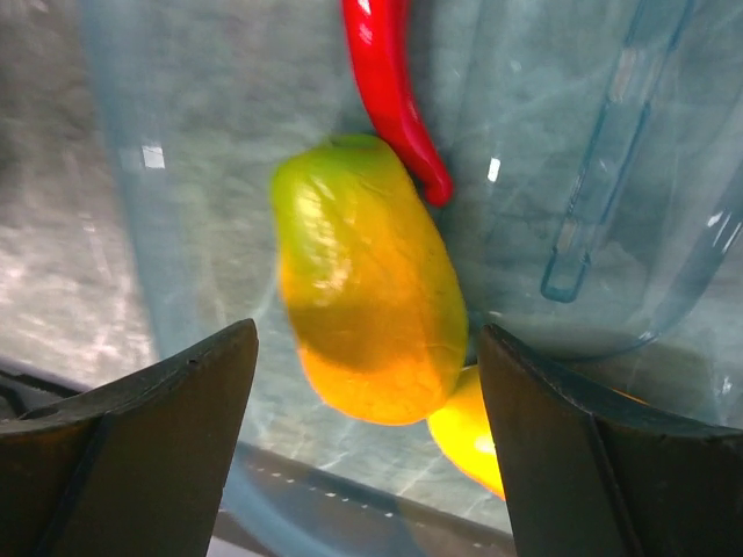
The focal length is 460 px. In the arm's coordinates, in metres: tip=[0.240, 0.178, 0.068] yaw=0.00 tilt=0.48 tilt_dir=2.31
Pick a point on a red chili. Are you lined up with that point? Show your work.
Red chili: at (389, 80)
Going straight down, the gripper lands at: (364, 332)
Gap right in the image: about -0.003 m
Gap up in the image: about 0.072 m
Image right, in the arm's axes = (cos(yaw), sin(yaw)) = (cos(0.00), sin(0.00)) = (1.000, 0.000)
Image up, in the arm's axes = (-sin(yaw), cos(yaw)) = (0.000, 1.000)
Move = gap right * image right + gap up * image up = -0.003 * (1.000, 0.000) + 0.072 * (0.000, 1.000) = (-0.003, 0.072) m
New position = tip + move = (0.240, 0.178) + (-0.003, 0.072) = (0.237, 0.250) m
Distance to move = sqrt((-0.003)^2 + 0.072^2) = 0.072 m
Lined up (within 0.02 m)? 0.072 >= 0.02, so no
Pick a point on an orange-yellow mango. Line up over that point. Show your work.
Orange-yellow mango: at (367, 301)
Going straight down, the gripper lands at: (364, 332)
Gap right in the image: about 0.002 m
Gap up in the image: about 0.013 m
Image right, in the arm's axes = (cos(yaw), sin(yaw)) = (cos(0.00), sin(0.00)) = (1.000, 0.000)
Image up, in the arm's axes = (-sin(yaw), cos(yaw)) = (0.000, 1.000)
Move = gap right * image right + gap up * image up = 0.002 * (1.000, 0.000) + 0.013 * (0.000, 1.000) = (0.002, 0.013) m
New position = tip + move = (0.240, 0.178) + (0.002, 0.013) = (0.242, 0.191) m
Distance to move = sqrt(0.002^2 + 0.013^2) = 0.013 m
Lined up before moving (within 0.02 m)? 0.013 < 0.02, so yes
